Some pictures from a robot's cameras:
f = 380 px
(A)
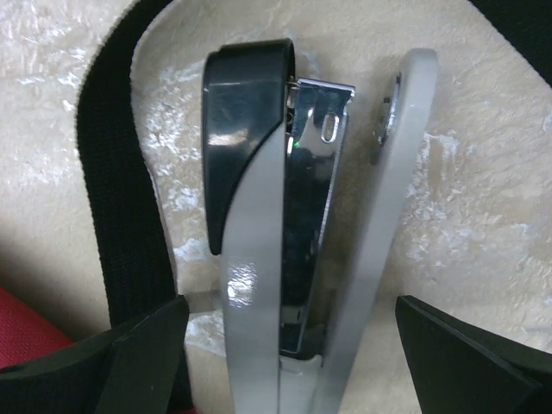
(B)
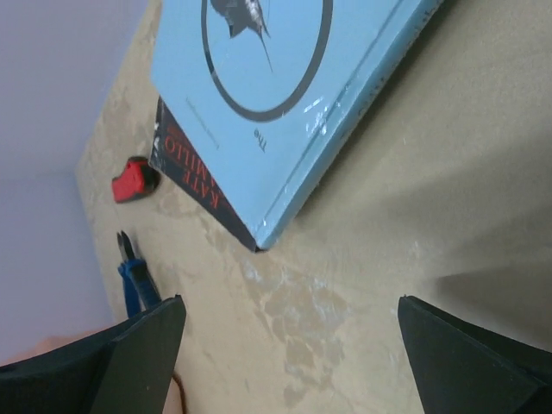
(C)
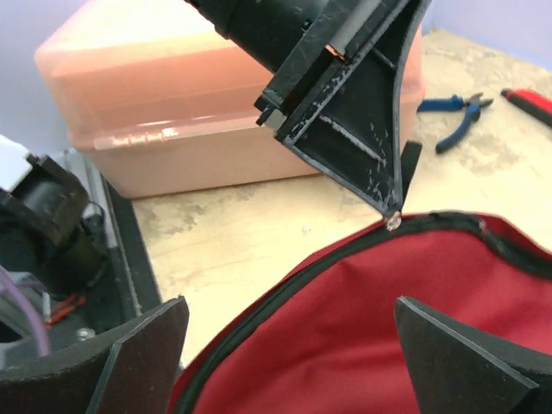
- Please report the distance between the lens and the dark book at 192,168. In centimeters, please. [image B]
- ~26.8 cm
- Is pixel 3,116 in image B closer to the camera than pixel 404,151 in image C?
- no
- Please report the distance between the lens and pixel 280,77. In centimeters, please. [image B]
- ~16.6 cm
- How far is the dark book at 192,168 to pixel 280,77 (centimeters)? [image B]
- ~12.2 cm
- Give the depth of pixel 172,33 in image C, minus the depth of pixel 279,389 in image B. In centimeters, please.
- 11.5 cm
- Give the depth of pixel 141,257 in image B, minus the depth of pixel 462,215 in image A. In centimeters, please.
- 33.4 cm
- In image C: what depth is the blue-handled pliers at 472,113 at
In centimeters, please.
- ~52.6 cm
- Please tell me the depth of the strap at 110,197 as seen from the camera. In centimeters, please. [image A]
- ~14.5 cm
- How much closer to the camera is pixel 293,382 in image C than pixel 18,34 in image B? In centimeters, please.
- 9.0 cm
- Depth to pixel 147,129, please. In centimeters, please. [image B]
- ~37.6 cm
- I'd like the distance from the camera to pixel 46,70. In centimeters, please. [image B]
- ~39.5 cm
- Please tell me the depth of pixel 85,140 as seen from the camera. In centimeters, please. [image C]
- ~44.6 cm
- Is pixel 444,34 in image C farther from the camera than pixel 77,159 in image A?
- yes
